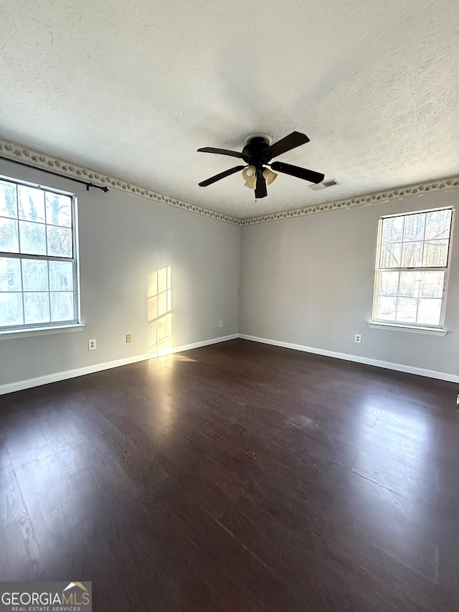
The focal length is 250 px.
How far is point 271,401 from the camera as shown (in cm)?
252

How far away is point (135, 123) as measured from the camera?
2064mm

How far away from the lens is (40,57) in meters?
1.49

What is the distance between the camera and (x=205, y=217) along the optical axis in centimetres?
442

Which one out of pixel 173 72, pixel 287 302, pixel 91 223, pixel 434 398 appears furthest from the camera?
pixel 287 302

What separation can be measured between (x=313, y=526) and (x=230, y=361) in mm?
2583

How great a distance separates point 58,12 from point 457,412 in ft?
13.2

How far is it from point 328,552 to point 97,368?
10.1 ft

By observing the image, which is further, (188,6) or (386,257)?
(386,257)

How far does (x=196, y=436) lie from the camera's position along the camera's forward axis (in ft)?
6.26

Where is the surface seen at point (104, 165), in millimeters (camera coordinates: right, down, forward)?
(-1479, -1661, 2900)

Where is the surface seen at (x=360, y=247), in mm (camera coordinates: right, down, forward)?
(1966, -883, 3686)

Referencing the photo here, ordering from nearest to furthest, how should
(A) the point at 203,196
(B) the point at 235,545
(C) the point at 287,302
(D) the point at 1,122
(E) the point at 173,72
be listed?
(B) the point at 235,545 → (E) the point at 173,72 → (D) the point at 1,122 → (A) the point at 203,196 → (C) the point at 287,302

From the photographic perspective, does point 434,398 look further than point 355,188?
No

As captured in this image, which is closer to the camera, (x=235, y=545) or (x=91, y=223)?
(x=235, y=545)

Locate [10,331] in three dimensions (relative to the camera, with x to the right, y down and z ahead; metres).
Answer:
(-2.29, 0.26, 2.57)

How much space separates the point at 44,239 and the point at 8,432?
6.47ft

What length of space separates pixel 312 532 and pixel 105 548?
96 centimetres

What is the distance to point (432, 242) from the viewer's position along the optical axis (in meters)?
3.21

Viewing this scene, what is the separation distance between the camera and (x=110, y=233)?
127 inches

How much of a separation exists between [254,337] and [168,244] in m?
2.51

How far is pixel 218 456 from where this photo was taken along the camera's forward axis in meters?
1.70

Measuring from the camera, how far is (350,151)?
2.46 metres
